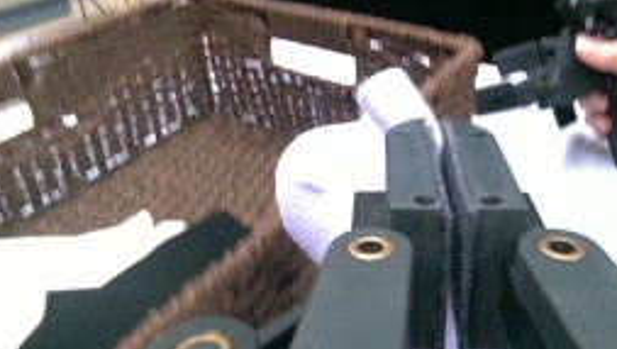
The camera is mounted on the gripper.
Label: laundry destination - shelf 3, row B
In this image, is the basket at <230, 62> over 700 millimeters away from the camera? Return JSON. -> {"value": false}
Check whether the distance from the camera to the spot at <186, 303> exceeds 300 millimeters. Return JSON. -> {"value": false}
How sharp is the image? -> Soft and somewhat blurry
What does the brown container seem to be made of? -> Woven wicker-like material
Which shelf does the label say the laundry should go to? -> Shelf 3
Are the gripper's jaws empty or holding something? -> The jaws are closed on a pale, soft piece of fabric.
